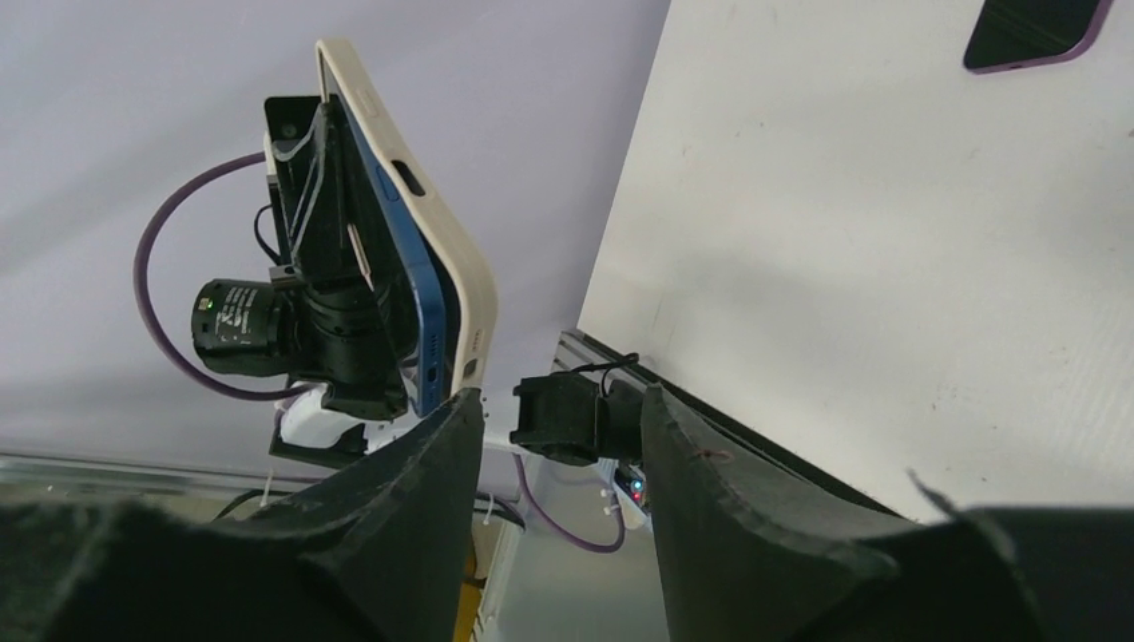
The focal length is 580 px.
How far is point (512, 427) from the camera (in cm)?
55.6
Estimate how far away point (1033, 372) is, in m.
0.30
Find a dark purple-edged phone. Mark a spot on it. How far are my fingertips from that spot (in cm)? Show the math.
Where the fingertips would meet: at (563, 395), depth ≈ 14.9 cm
Dark purple-edged phone: at (1029, 32), depth ≈ 33.8 cm
Forward = object depth - fingertip depth = 33.8 - 14.9 = 18.9 cm
Right of the fingertips ≈ 27.4 cm
Down from the fingertips ≈ -19.1 cm
Total distance = √(forward² + right² + down²) = √(18.9² + 27.4² + (-19.1)²) = 38.4 cm
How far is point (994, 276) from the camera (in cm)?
32.7
